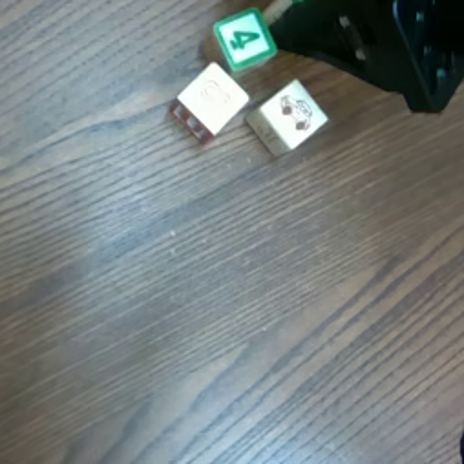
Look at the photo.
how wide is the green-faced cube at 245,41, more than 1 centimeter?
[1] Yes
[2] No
[1] Yes
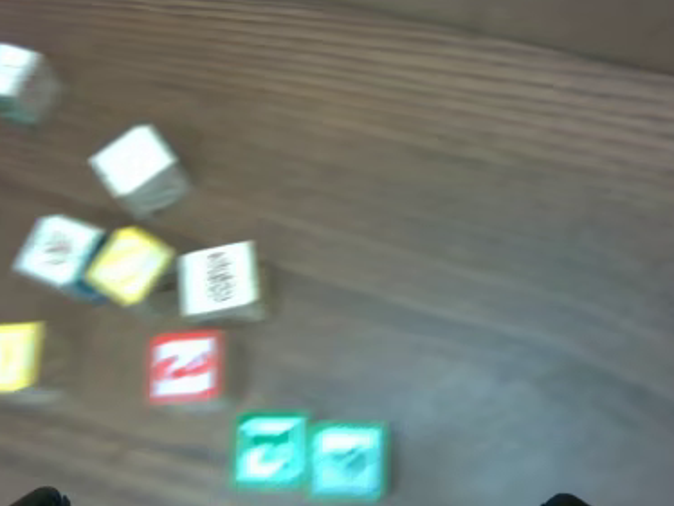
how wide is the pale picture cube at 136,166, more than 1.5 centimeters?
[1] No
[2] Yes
[2] Yes
